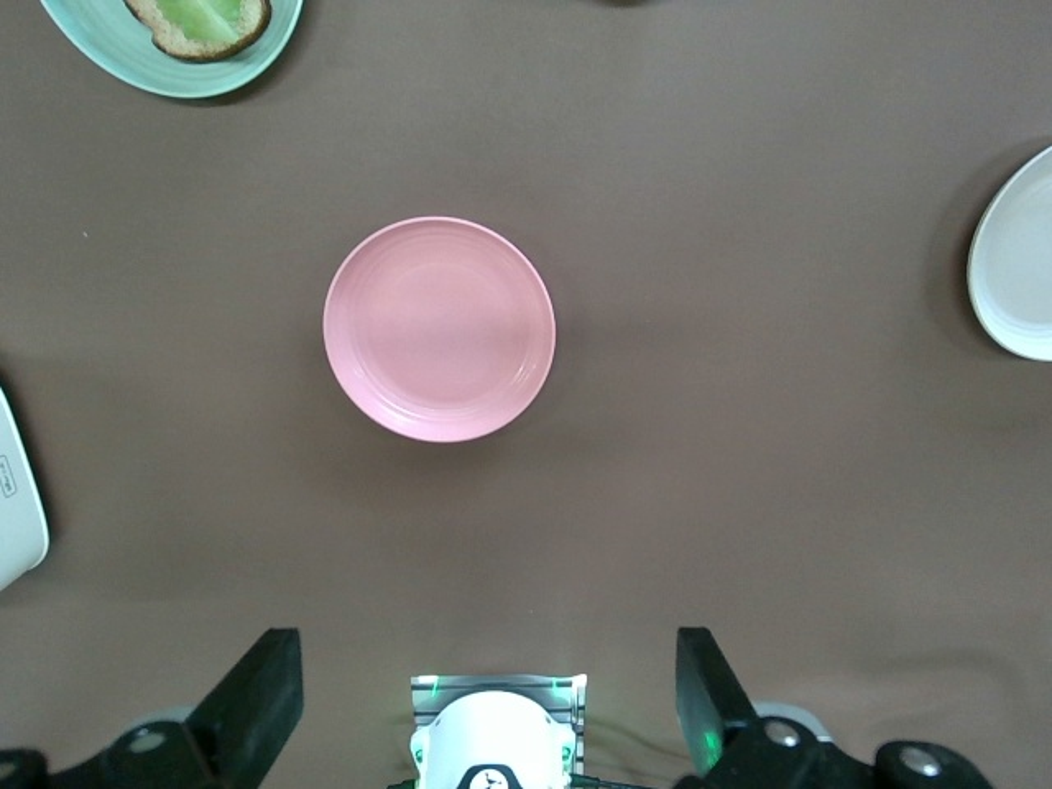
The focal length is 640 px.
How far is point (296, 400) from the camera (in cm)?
59.2
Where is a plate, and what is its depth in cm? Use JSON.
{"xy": [439, 319], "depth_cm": 56.8}
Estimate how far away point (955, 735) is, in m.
0.753
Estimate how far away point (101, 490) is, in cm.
61.8
